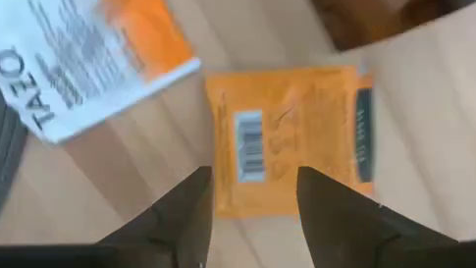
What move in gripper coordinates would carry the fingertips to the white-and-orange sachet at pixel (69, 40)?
0.076 m left; 0.042 m up; 0.039 m forward
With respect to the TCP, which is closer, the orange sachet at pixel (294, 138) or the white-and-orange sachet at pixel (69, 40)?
the orange sachet
